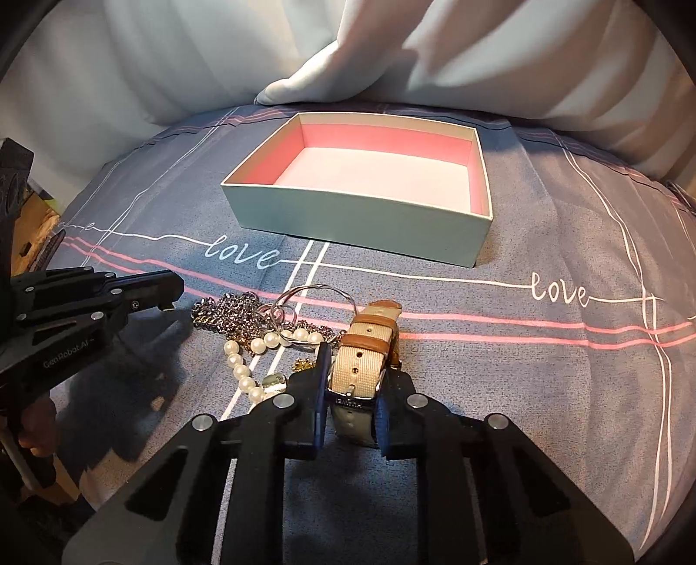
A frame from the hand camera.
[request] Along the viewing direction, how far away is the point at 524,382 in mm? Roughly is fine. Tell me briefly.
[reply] Approximately 123 mm.
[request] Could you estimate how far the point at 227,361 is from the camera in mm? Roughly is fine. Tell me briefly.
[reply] Roughly 148 mm from the viewpoint.
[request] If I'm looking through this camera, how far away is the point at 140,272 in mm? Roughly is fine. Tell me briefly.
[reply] Close to 200 mm.
